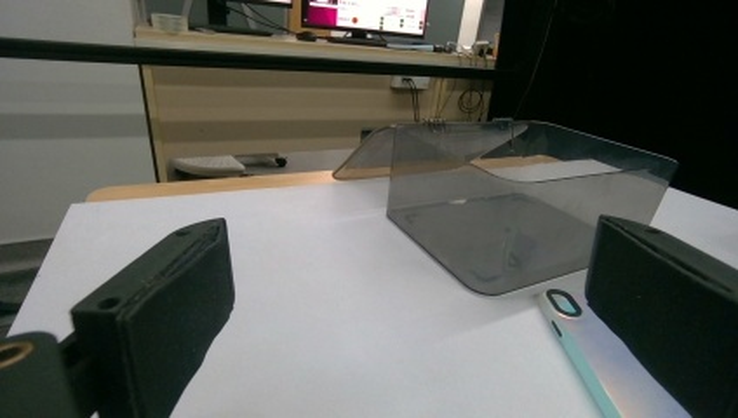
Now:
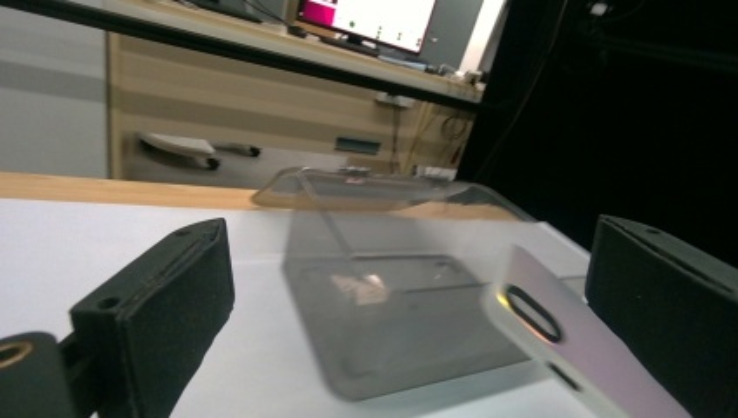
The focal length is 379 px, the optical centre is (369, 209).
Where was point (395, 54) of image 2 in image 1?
[402, 41]
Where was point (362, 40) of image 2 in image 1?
[367, 34]
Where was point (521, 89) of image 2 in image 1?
[533, 48]
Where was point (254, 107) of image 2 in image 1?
[281, 115]
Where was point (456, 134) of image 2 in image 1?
[474, 107]
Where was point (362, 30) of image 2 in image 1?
[365, 24]
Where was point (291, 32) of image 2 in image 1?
[301, 38]
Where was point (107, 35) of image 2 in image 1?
[141, 74]
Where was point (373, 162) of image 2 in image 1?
hidden
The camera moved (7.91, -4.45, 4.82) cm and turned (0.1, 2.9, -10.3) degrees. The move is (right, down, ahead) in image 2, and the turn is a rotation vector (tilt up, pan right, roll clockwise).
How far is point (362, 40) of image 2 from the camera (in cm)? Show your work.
Match in image 1: (367, 34)
Lens distortion: small
Without the rotation = (367, 34) rotated by (-0.1, -2.9, 10.3) degrees = (379, 36)
Shift in x = 379 - 362 = 17 px
Pixels from centre = 379 - 369 = 10 px
Depth = (focal length * move right - pixels from centre * move ahead) / shift = (379 * 7.91 - 10 * 4.82) / 17 = (2997.89 - 48.2) / 17 = 2949.69 / 17 = 173.5 cm
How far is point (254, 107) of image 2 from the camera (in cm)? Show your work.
Match in image 1: (281, 115)
Lens distortion: small
Without the rotation = (281, 115) rotated by (-0.1, -2.9, 10.3) degrees = (279, 98)
Shift in x = 279 - 254 = 25 px
Pixels from centre = 279 - 369 = -90 px
Depth = (focal length * move right - pixels from centre * move ahead) / shift = (379 * 7.91 - (-90) * 4.82) / 25 = (2997.89 - (-433.8)) / 25 = 3431.69 / 25 = 137.3 cm
